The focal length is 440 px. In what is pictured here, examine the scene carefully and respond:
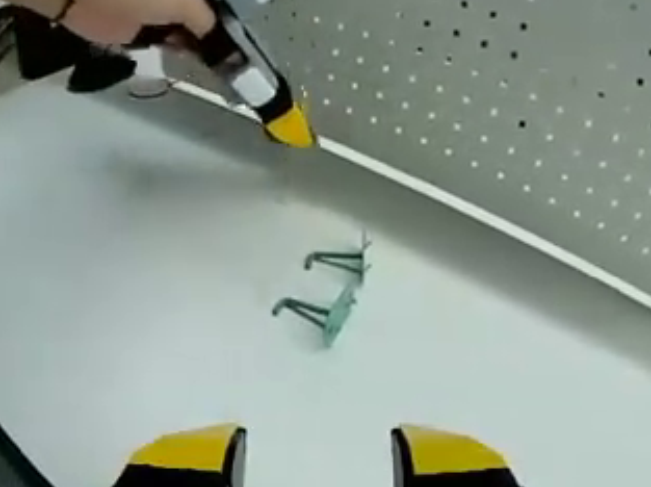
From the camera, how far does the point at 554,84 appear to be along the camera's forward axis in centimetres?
29.3

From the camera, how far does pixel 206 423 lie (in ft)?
0.678

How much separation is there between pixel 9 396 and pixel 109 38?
0.762 ft

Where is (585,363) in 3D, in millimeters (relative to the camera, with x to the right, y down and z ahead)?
(191, 90, 275)

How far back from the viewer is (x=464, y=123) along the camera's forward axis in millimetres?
351

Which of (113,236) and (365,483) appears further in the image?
(113,236)

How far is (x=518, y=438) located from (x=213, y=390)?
0.178 meters

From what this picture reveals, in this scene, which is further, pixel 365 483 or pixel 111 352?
pixel 111 352

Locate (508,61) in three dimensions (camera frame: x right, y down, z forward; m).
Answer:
(0.146, -0.142, 0.304)

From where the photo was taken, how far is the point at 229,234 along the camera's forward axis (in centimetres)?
31.8

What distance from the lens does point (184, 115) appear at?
0.449 metres

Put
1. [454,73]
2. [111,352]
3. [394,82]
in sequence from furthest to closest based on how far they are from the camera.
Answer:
1. [394,82]
2. [454,73]
3. [111,352]

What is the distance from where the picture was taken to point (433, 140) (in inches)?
14.75

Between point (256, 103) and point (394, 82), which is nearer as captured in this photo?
point (256, 103)

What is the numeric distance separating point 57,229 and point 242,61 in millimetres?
185

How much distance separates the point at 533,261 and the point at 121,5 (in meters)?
0.375

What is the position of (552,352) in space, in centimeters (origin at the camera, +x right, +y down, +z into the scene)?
(16.3, 8.0, 28.0)

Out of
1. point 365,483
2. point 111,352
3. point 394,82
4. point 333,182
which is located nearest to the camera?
point 365,483

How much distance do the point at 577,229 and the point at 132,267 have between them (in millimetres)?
360

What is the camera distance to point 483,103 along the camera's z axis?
1.092ft

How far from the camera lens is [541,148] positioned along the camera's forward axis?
326 mm

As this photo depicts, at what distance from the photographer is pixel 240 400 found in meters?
0.220

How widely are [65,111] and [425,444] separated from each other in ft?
1.630
